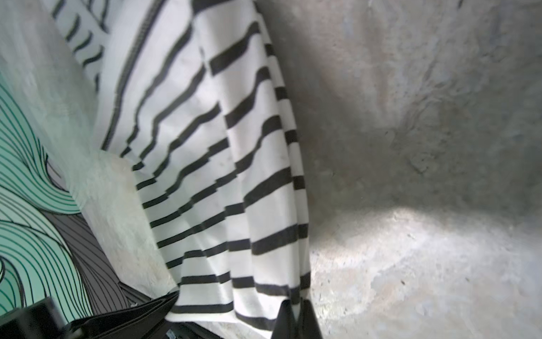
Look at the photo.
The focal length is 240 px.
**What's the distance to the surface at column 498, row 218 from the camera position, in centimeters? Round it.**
8 cm.

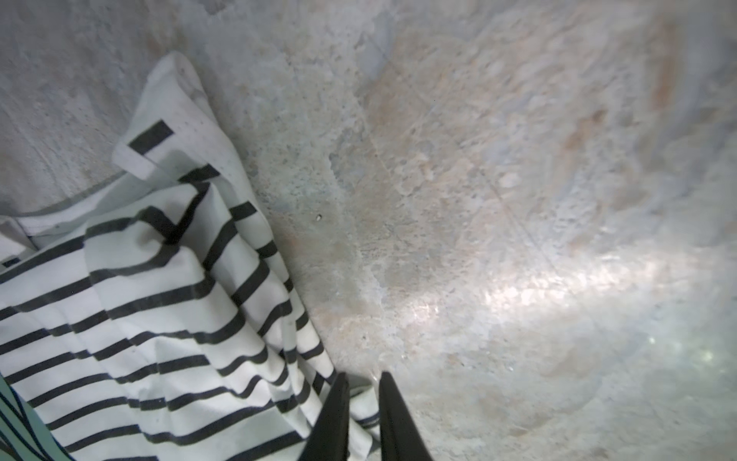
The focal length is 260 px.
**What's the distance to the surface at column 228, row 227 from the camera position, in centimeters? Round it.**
9 cm.

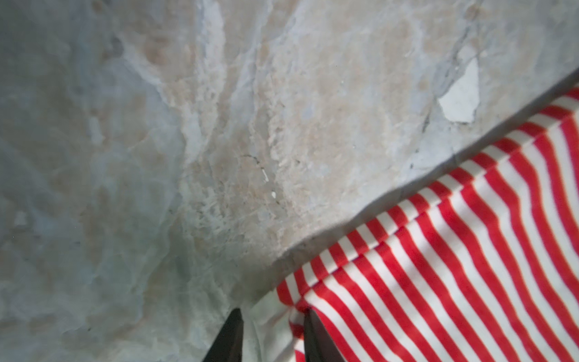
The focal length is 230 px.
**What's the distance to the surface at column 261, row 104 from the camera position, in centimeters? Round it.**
9 cm.

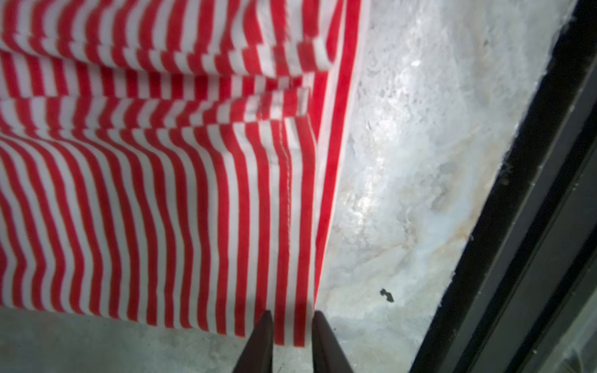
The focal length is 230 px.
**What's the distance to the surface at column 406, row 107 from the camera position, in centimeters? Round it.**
10 cm.

